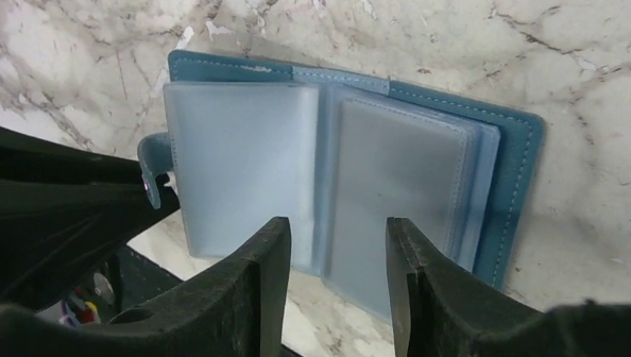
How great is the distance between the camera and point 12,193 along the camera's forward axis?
7.21 inches

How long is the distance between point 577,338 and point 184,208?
0.20m

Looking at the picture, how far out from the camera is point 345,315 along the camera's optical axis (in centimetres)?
23.3

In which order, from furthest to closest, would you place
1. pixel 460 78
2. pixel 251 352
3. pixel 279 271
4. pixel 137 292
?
1. pixel 137 292
2. pixel 460 78
3. pixel 279 271
4. pixel 251 352

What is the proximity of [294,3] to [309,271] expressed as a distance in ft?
0.40

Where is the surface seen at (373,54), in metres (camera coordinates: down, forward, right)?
(-0.047, 0.174, 0.022)

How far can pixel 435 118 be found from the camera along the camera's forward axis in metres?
0.16

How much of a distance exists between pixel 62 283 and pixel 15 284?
2.1 centimetres

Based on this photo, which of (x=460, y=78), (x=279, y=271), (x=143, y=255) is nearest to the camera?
(x=279, y=271)

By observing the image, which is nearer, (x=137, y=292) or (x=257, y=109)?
(x=257, y=109)

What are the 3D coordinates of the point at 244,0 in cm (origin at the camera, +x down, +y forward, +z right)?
(-8.0, 20.8, -3.1)

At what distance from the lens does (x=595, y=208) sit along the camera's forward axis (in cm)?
13.8

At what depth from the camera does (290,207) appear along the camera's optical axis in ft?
0.69

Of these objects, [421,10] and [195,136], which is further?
[195,136]

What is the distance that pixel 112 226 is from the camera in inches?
8.74

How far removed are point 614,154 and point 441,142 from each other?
0.05 metres

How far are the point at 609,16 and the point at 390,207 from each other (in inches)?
3.83

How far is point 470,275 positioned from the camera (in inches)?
3.71

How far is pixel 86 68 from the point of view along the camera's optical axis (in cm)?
32.3

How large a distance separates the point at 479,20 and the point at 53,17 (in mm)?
303

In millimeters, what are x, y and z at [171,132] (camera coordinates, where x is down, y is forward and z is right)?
(-19, 199, -60)

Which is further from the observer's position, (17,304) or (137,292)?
(137,292)

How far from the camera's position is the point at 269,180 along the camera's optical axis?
20.4 centimetres
